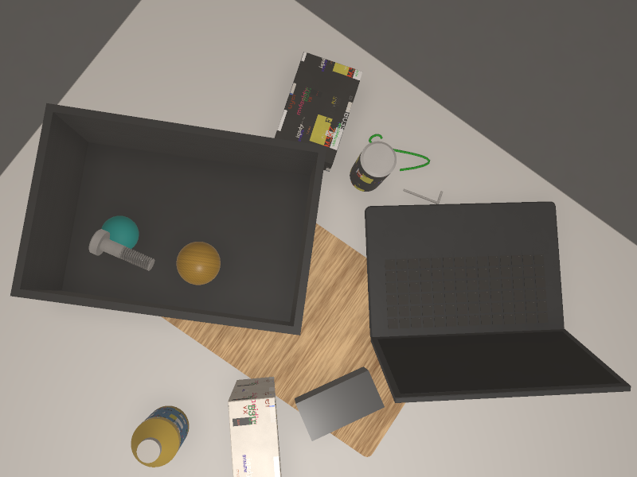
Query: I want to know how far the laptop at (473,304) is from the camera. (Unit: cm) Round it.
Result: 103
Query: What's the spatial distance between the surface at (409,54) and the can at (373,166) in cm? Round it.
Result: 121
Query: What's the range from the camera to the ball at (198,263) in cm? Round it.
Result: 95
